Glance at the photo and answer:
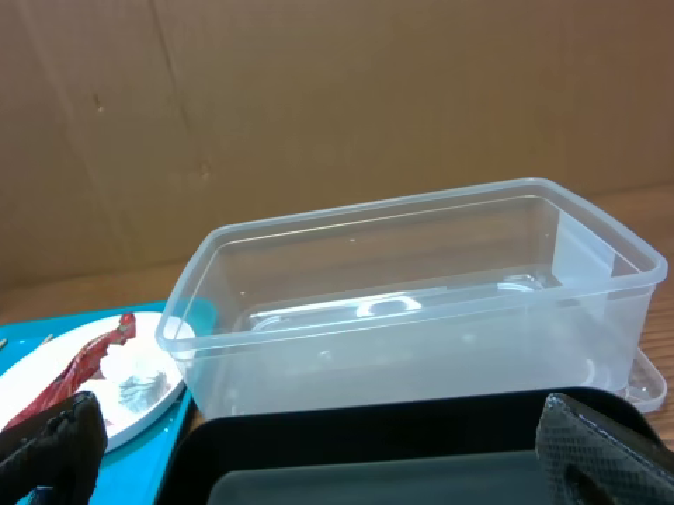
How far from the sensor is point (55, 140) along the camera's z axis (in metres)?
0.56

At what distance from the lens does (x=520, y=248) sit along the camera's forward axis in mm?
436

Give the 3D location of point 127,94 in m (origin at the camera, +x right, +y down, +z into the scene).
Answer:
(-0.254, -0.191, 0.537)

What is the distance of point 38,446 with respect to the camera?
72 mm

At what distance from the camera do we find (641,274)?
0.26 metres

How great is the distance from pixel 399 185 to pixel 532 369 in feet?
1.18

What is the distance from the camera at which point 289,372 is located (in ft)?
0.93

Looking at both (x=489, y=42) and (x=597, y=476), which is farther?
(x=489, y=42)

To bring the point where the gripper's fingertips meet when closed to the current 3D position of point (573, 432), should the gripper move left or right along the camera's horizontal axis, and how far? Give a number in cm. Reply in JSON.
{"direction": "right", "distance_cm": 4.7}

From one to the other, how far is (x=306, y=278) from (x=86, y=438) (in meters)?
0.36

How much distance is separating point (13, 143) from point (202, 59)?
0.27 meters

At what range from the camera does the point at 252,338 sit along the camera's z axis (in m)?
0.27

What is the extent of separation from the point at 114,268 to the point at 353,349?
49.9 centimetres

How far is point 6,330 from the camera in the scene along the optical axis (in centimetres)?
49.8

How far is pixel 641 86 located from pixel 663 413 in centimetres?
43.3

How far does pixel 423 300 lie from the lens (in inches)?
17.42

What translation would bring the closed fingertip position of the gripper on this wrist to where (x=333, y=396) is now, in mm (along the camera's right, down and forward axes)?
(1, 58, 199)

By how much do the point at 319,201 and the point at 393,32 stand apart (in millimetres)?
222

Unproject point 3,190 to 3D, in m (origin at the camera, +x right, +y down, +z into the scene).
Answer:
(-0.445, -0.083, 0.584)

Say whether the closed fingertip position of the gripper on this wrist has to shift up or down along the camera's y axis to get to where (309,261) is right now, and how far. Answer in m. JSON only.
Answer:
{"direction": "up", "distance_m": 0.026}

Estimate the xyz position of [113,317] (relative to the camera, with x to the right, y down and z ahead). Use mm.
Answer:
(-236, 69, 469)

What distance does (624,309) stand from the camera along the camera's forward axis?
0.27 meters

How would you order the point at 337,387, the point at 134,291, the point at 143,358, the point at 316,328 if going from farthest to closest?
the point at 134,291
the point at 143,358
the point at 337,387
the point at 316,328

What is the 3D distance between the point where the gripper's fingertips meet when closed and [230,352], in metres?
0.19

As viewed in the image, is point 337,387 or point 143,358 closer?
point 337,387

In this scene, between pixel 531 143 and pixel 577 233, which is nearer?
pixel 577 233

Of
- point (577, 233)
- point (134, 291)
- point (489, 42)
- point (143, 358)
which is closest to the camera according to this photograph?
point (577, 233)
